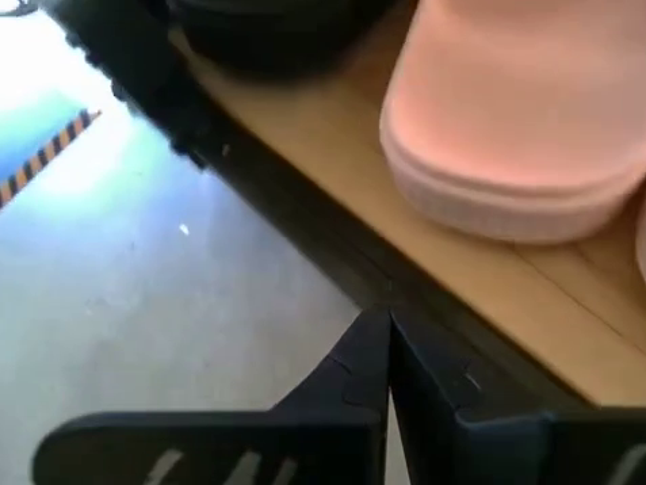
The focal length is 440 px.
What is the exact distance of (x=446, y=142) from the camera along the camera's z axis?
4.73 inches

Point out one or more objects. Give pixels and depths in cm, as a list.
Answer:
- pink slides (518, 122): 11.9 cm

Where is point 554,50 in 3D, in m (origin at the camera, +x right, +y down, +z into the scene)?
(0.069, -0.057, 0.125)

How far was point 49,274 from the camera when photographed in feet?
4.47

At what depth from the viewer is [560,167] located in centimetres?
10.9

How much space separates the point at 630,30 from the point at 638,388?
10.0cm

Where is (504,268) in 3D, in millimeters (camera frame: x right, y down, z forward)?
(55, 8, 129)

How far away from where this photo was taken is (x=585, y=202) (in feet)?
0.34

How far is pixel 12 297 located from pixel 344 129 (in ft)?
5.05

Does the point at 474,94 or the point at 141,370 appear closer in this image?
the point at 474,94

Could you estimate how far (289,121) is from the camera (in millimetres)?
179

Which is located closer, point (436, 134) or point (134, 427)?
point (134, 427)

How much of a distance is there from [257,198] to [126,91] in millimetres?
70

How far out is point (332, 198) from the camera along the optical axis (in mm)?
159

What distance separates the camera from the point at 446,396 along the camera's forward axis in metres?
0.06

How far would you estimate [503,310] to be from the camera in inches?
4.88

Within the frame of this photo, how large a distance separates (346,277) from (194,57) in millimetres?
137

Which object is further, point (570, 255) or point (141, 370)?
point (141, 370)
